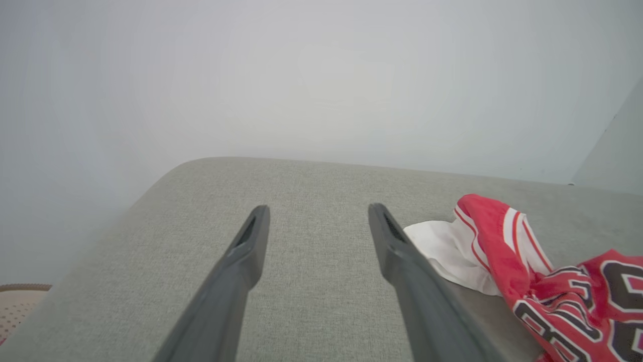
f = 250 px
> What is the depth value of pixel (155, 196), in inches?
15.6 in.
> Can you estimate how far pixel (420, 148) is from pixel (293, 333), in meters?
0.547 m.
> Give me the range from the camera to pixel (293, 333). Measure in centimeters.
21.9 cm.
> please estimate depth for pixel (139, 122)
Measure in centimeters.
60.4 cm.
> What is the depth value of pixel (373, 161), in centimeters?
65.5 cm.
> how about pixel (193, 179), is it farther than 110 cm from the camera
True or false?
False.
